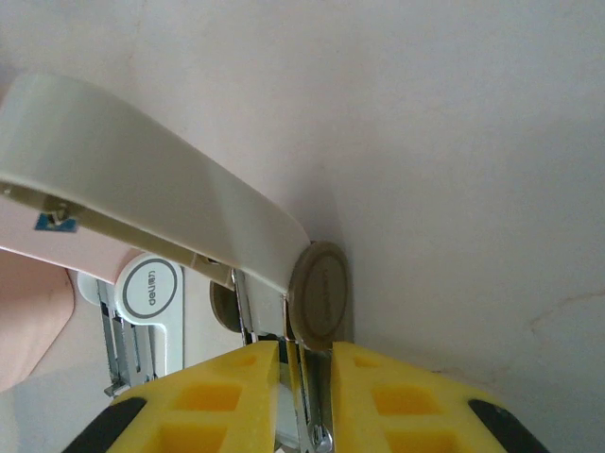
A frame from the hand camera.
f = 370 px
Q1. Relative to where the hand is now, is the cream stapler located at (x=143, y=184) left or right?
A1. left

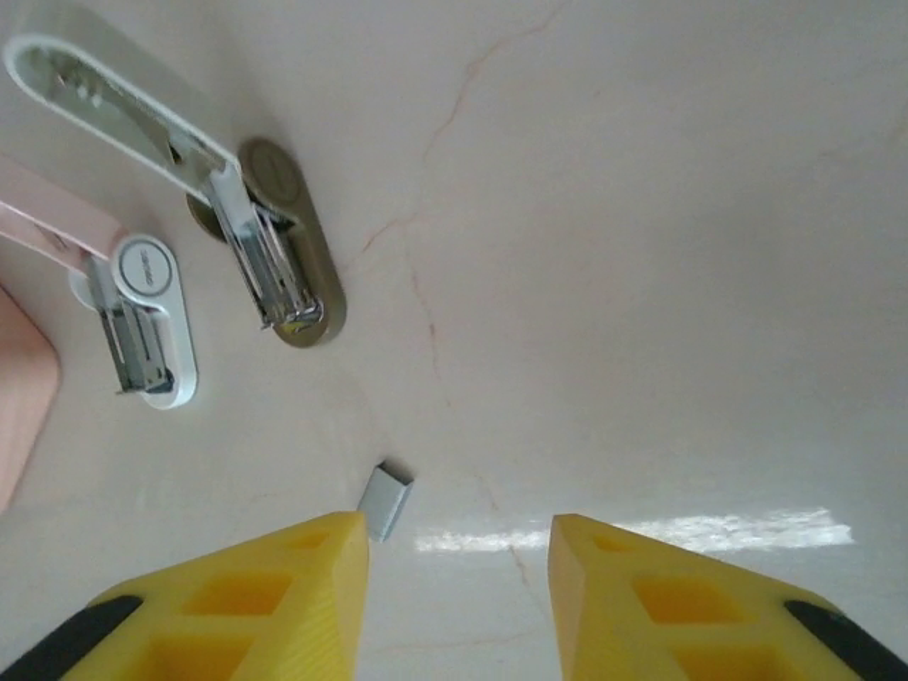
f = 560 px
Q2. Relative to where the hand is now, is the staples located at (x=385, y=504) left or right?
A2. left

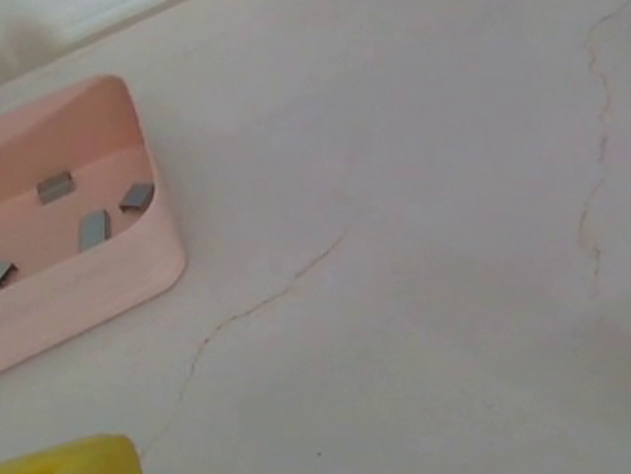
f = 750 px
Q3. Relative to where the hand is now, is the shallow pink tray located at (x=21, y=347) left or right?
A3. left

